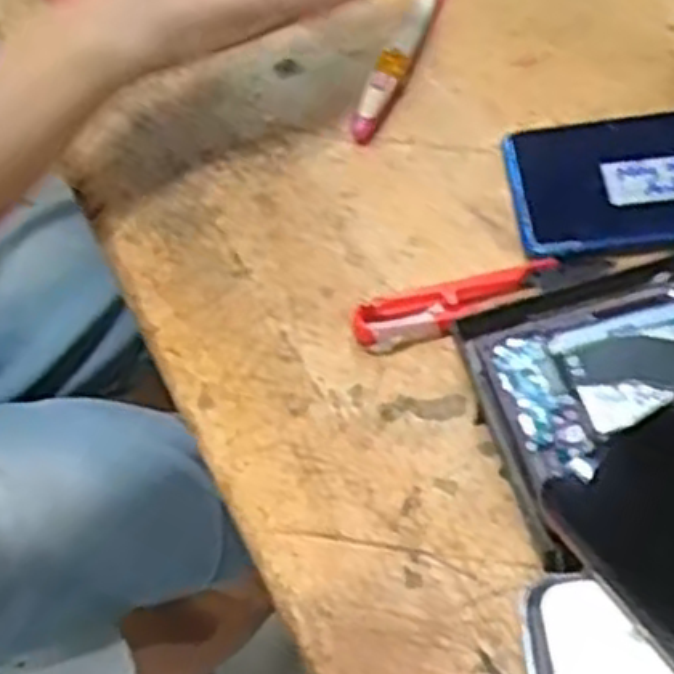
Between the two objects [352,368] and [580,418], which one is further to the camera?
[352,368]

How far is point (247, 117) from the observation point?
502mm

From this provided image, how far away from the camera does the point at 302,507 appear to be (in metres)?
0.373

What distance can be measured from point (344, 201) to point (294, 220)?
0.074 feet

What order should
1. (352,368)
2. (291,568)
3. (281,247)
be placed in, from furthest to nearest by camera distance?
(281,247) → (352,368) → (291,568)

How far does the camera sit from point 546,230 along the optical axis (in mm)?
424

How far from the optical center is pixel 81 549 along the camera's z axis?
0.641 metres

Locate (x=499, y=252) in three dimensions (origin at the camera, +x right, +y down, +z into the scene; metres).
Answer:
(0.064, -0.033, 0.427)

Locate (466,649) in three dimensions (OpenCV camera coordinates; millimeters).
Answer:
(39, 92, 335)

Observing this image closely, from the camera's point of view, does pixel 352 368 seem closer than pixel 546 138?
Yes

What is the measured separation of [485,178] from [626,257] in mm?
74

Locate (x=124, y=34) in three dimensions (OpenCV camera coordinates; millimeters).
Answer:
(-80, -114, 411)

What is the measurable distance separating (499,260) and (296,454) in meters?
0.110

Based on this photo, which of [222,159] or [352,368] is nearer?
[352,368]

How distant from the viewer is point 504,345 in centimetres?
37.9

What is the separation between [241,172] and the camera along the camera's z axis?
18.78 inches

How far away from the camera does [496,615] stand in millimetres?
340

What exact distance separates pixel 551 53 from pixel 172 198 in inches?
7.38

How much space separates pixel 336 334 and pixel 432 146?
0.108 metres

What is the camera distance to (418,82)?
498 mm

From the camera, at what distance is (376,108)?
1.563 feet

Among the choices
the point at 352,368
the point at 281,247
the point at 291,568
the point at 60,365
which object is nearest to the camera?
the point at 291,568

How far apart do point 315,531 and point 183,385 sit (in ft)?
0.262
